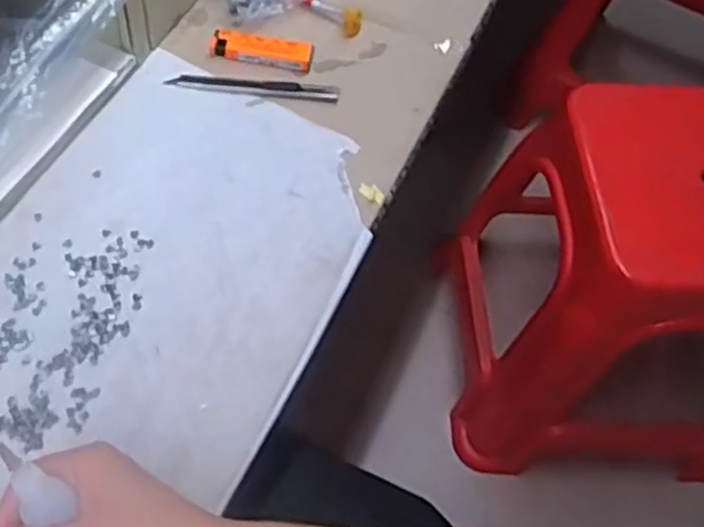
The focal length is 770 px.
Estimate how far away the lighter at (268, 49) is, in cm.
61.3
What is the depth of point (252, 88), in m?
0.599
